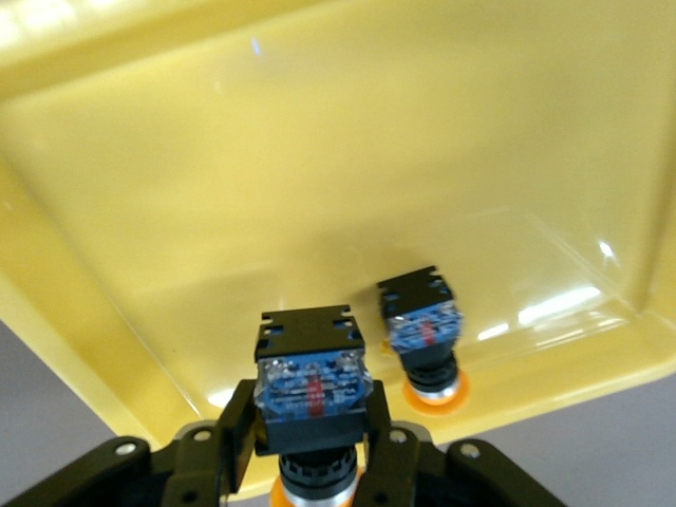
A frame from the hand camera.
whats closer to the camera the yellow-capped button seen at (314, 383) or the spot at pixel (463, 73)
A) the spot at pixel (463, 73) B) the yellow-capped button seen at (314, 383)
B) the yellow-capped button seen at (314, 383)
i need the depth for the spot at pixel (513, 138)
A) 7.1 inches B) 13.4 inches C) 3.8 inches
A) 7.1 inches
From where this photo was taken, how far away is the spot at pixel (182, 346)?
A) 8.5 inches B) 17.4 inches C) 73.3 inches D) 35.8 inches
A) 8.5 inches
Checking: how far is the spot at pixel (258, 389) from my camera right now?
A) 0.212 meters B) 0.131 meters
B) 0.131 meters
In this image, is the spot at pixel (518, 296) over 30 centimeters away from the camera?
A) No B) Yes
A) No
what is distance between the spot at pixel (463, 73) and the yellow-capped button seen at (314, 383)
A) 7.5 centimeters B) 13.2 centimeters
B) 13.2 centimeters
